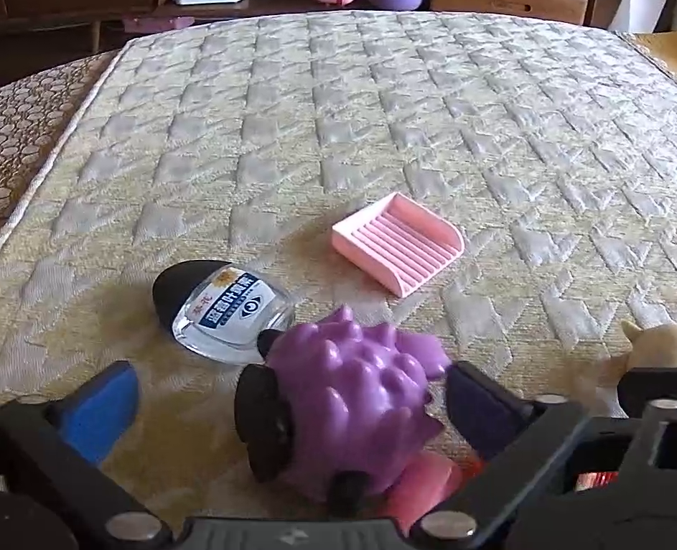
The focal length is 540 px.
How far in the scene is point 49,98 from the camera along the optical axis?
0.339m

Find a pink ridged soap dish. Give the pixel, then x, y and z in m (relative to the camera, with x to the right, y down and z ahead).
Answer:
(398, 243), at (0.026, -0.014, 0.230)

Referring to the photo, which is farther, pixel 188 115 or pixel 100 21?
pixel 100 21

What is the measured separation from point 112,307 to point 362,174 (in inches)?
5.60

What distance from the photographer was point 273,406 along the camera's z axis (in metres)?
0.133

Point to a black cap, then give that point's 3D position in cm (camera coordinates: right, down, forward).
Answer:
(182, 291), at (-5.6, 0.6, 18.8)

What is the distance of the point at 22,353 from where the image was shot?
179 mm

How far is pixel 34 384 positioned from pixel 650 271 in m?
0.272

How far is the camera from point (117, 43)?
1628 millimetres

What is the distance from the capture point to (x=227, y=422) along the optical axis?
16.8cm

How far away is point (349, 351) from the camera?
137 millimetres

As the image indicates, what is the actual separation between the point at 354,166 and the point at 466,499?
227 mm

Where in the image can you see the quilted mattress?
[405, 120]

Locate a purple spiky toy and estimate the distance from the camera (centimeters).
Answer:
[355,393], 12.8 centimeters

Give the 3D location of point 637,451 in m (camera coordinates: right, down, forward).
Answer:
(0.049, 0.029, 0.075)

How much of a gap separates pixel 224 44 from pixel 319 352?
343 millimetres

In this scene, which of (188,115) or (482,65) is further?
(482,65)

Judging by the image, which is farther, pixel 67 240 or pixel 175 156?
pixel 175 156

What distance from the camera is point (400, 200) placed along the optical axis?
0.243 metres

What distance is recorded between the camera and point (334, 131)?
0.304m

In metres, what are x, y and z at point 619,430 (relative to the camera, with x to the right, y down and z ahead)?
(0.052, 0.029, 0.087)
